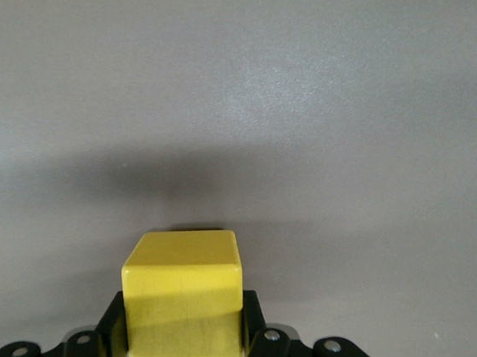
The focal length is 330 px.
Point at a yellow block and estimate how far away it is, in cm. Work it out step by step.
Position in the image: (180, 275)
Edges: (124, 303), (241, 300)
Size in the image = √((241 − 124)² + (303 − 300)²) = 117 px
True size ≈ 4.8 cm
Distance from the camera = focal length × true size / size in the image = 330 × 4.8 / 117 = 13.5 cm
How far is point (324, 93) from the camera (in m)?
0.174
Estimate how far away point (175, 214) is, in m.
0.189
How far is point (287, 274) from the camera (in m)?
0.192
